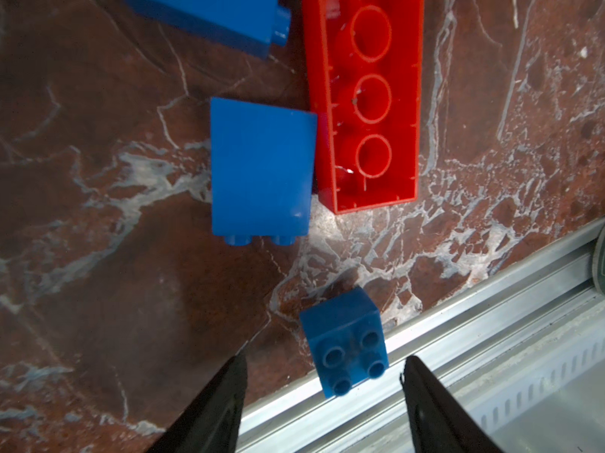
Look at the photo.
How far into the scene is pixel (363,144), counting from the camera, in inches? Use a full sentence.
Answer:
Measured from the camera, pixel (363,144) is 3.3 inches away.
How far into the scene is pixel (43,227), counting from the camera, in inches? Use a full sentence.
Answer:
Measured from the camera, pixel (43,227) is 3.5 inches away.
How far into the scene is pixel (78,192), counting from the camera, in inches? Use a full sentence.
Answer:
Measured from the camera, pixel (78,192) is 3.5 inches away.
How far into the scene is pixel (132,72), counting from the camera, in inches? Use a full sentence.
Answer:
Measured from the camera, pixel (132,72) is 3.2 inches away.
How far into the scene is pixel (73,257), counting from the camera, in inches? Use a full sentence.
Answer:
Measured from the camera, pixel (73,257) is 3.7 inches away.
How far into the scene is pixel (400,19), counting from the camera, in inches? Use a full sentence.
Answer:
Measured from the camera, pixel (400,19) is 2.8 inches away.
